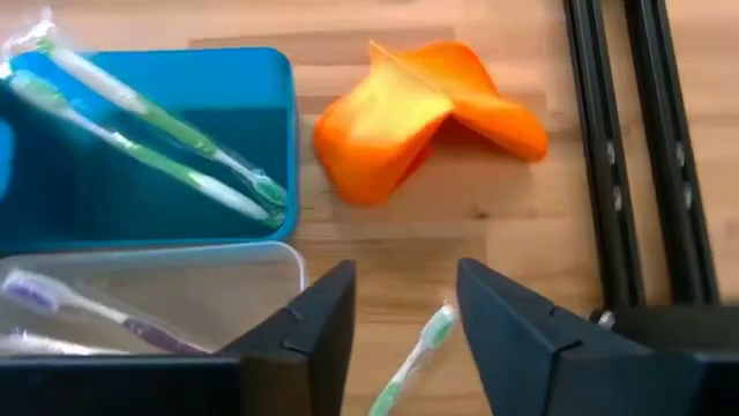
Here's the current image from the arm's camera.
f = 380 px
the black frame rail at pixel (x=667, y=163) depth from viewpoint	28.0 cm.
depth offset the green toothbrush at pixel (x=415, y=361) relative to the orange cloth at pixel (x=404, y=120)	4.0 cm.
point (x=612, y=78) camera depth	30.6 cm.
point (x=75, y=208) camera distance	28.0 cm.
